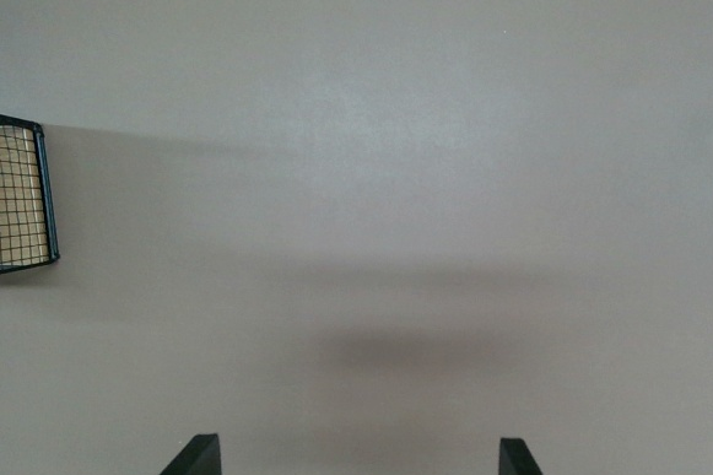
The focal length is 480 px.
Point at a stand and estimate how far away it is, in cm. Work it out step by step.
Position in the image: (22, 195)
Edge pixels: (30, 122), (30, 268)
Apparent size = 268 - 122 = 146 px
Real size ≈ 16.2 cm
Distance from the camera = focal length × real size / apparent size = 480 × 16.2 / 146 = 53.3 cm
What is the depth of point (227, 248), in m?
0.556
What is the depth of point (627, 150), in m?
0.535
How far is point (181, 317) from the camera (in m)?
0.570
